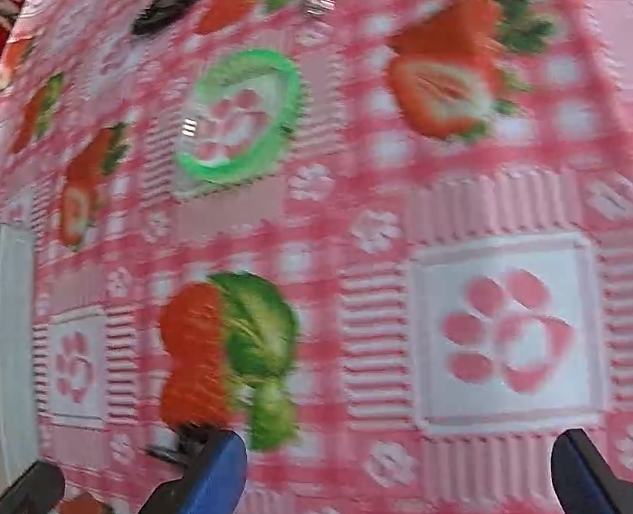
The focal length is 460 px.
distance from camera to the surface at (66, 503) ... 0.249 meters
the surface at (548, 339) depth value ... 0.147 meters
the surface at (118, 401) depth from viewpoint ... 0.238 meters
